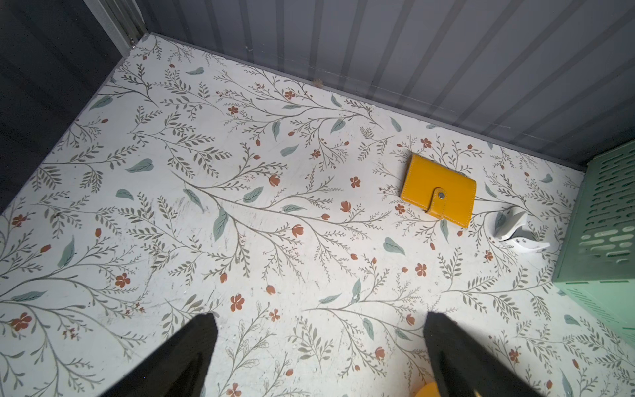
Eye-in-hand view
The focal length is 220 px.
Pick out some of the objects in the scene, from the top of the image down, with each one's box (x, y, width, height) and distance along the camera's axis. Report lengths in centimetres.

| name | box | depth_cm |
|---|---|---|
| yellow wallet | [401, 154, 75, 74] | 32.0 |
| white plastic clip | [494, 207, 56, 46] | 30.8 |

